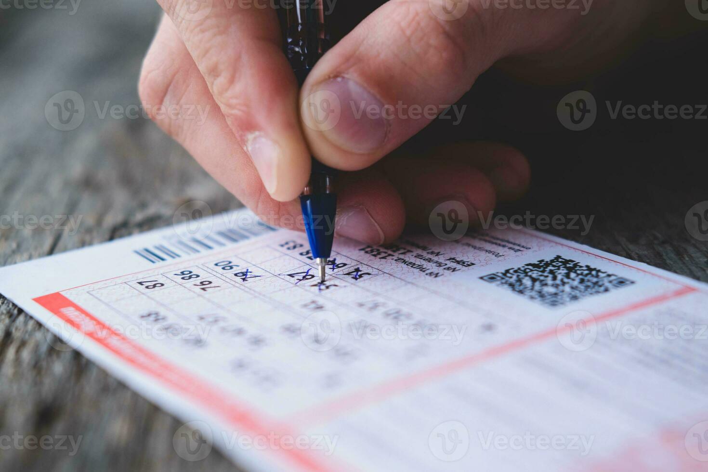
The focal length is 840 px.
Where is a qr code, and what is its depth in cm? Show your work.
Position in the image: (557, 281)
Edges: (480, 278), (634, 282)
Size in the image = √((634 - 480)² + (282 - 278)²) = 154 px
True size ≈ 2.8 cm
Distance from the camera = focal length × true size / size in the image = 840 × 2.8 / 154 = 15.3 cm
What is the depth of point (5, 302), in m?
0.155
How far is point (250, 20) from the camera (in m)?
0.161
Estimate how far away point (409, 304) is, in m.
0.147
